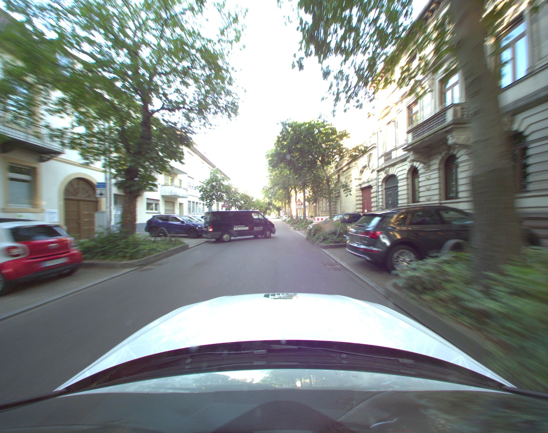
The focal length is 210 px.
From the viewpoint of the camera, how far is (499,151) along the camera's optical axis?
2783mm

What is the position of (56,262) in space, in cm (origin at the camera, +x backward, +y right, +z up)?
(-498, -537, -112)

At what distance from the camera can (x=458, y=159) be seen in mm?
9478

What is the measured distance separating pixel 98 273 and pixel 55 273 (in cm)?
119

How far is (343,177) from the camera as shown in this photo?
81.7 feet

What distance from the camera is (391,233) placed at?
4995 mm

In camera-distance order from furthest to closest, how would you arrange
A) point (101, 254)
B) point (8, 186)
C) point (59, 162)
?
point (59, 162) → point (8, 186) → point (101, 254)

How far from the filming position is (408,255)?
501 cm

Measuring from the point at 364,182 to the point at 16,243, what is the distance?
20.6m

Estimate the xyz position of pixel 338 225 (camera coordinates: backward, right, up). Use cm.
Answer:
(-1088, 322, -53)

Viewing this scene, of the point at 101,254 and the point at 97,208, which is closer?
the point at 101,254

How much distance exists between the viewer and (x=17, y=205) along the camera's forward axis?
9111 millimetres

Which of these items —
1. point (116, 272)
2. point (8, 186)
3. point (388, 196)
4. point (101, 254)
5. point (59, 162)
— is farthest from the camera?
point (388, 196)

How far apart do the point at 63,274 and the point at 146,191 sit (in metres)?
3.36

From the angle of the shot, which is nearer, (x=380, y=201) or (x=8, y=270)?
(x=8, y=270)

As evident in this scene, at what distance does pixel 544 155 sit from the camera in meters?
6.47

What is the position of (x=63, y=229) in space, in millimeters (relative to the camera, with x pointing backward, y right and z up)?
(-5396, -5646, -364)

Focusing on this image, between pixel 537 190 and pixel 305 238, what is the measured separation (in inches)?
376

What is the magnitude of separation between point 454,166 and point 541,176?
380cm

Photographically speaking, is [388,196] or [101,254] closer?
[101,254]

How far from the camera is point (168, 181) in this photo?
72.1ft

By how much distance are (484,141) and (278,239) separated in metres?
11.5

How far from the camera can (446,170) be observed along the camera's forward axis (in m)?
10.6
